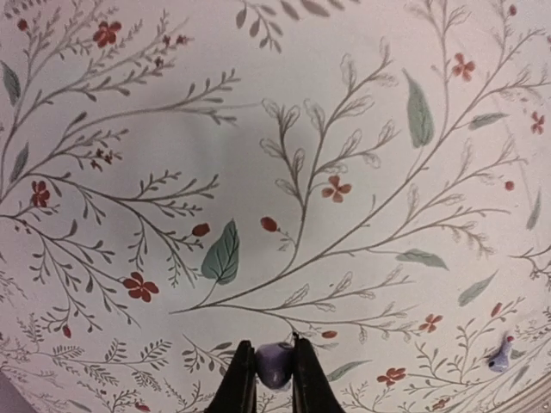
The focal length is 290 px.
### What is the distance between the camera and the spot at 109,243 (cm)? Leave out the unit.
13.2

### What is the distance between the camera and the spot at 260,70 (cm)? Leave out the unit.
11.1

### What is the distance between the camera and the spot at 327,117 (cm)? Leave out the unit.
11.7

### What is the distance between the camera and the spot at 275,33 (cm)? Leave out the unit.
10.7

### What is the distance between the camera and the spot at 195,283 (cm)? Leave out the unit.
13.7

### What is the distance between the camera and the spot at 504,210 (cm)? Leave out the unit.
12.8

